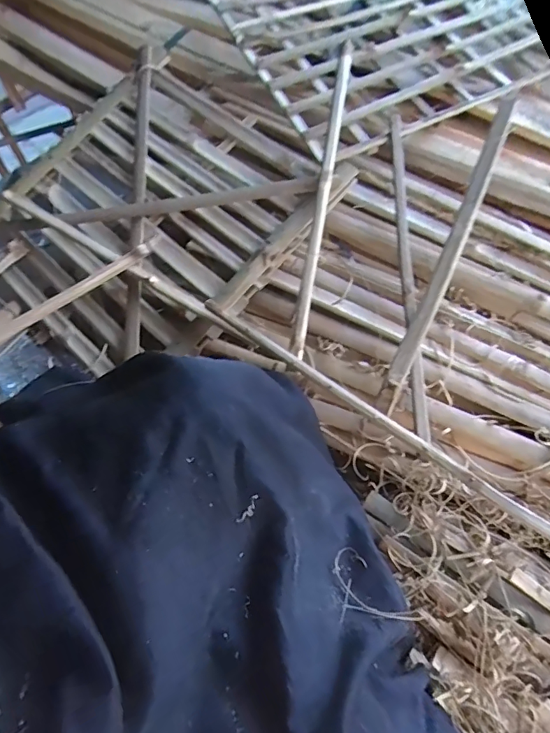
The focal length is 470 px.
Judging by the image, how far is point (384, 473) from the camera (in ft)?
1.981

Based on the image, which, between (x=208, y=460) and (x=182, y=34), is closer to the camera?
(x=208, y=460)

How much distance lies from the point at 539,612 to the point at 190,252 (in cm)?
64.7

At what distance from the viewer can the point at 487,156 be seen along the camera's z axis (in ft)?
2.186

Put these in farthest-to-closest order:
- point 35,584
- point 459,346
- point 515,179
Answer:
point 515,179
point 459,346
point 35,584

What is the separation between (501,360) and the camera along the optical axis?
614 millimetres

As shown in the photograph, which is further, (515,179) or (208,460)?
(515,179)

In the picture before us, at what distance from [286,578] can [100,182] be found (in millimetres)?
781

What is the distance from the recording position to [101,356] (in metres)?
0.697

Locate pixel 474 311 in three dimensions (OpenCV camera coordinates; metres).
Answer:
(0.279, -0.076, 0.649)

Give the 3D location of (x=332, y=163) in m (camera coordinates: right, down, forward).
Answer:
(0.087, -0.307, 0.700)

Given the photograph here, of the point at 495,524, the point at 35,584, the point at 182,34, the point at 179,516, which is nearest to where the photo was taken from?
the point at 35,584

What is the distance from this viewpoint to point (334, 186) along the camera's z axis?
2.308 feet

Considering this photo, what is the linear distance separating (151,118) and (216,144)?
13.4cm

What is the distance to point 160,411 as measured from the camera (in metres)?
0.435

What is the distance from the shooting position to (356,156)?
0.739 meters

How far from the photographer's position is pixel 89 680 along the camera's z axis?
0.326m

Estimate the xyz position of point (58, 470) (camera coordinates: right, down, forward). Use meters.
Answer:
(-0.200, 0.096, 0.433)

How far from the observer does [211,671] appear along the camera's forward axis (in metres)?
0.393

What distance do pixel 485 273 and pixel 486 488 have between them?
0.985 ft

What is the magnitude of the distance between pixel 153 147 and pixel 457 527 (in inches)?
30.91

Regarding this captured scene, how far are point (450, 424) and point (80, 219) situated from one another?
663mm

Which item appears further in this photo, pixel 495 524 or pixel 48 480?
pixel 495 524
